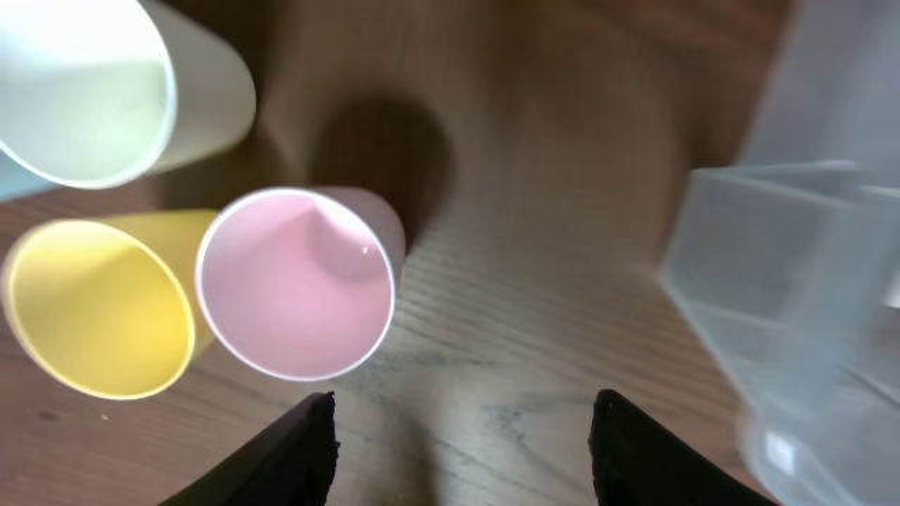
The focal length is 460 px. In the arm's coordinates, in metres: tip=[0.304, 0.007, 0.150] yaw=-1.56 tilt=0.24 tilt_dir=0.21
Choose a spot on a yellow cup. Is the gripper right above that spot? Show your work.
Yellow cup: at (104, 316)
Spot straight below the gripper: (465, 252)
Error right in the picture ≈ -0.168 m
Error up in the picture ≈ -0.023 m
Picture right, in the arm's axes = (cos(yaw), sin(yaw)) = (cos(-1.56), sin(-1.56)) = (0.011, -1.000)
Picture up, in the arm's axes = (-sin(yaw), cos(yaw)) = (1.000, 0.011)
Move = error right * picture right + error up * picture up = -0.168 * (0.011, -1.000) + (-0.023) * (1.000, 0.011) = (-0.025, 0.168) m
Goal = tip + move = (0.304, 0.007) + (-0.025, 0.168) = (0.279, 0.175) m
Distance to move = sqrt((-0.025)^2 + 0.168^2) = 0.170 m
Lined up (within 0.02 m)? 0.170 >= 0.02, so no
